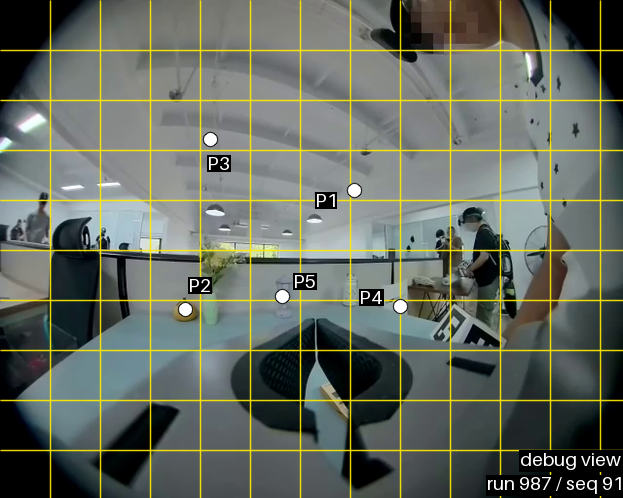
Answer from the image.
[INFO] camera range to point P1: 4.8m
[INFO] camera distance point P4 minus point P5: 0.3m
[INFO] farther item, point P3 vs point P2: point P3
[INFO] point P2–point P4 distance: 1.3m
